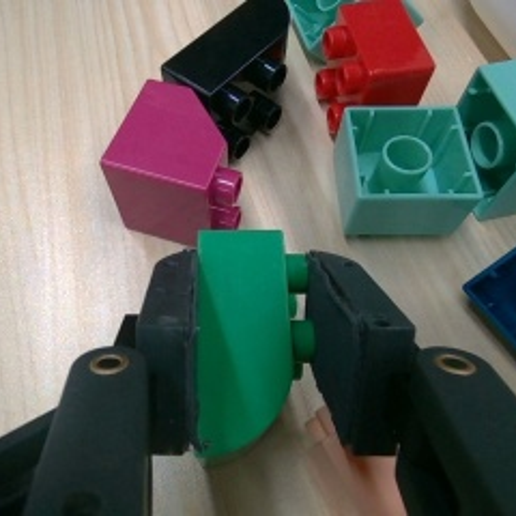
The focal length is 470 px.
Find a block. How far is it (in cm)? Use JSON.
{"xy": [173, 183], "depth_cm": 11.4}
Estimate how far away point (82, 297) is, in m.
0.133
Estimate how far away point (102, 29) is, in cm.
18.8
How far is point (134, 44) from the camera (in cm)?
18.3
